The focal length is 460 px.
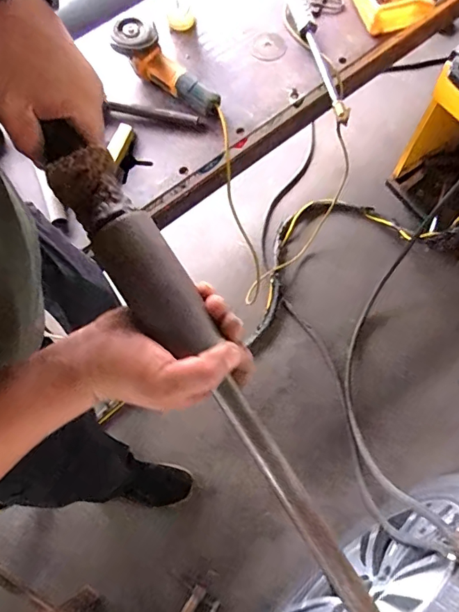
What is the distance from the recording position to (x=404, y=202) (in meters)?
1.503

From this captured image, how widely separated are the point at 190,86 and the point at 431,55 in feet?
4.447

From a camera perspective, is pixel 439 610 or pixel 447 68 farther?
pixel 447 68

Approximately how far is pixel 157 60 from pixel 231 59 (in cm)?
21.0

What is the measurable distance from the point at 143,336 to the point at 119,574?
1.127 m

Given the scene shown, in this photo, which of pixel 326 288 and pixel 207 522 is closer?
pixel 207 522

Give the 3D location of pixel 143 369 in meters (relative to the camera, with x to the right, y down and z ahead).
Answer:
(-0.062, 0.046, 0.327)

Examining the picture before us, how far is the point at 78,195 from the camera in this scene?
0.362 meters

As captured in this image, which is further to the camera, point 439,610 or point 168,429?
point 168,429

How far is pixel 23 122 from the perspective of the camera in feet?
1.165

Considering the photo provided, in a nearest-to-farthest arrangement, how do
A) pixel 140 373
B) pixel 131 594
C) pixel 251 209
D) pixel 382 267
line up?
pixel 140 373 < pixel 131 594 < pixel 382 267 < pixel 251 209

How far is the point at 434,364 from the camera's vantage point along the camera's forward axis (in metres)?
1.421

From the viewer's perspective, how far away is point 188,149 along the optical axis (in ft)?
3.469

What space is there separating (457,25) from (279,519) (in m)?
2.015

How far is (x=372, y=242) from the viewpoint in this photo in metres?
1.573

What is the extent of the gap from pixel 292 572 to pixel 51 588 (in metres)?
0.619

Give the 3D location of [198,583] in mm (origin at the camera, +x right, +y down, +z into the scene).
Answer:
(-81, 727, 1191)

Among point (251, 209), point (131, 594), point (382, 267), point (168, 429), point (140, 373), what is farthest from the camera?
point (251, 209)

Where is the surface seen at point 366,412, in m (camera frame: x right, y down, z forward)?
(0.437, 0.338, 1.449)

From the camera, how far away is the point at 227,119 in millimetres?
1061

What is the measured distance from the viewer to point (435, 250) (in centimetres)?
145.0

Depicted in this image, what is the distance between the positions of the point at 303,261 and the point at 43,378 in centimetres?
124.7

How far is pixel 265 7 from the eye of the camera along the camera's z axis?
3.939ft
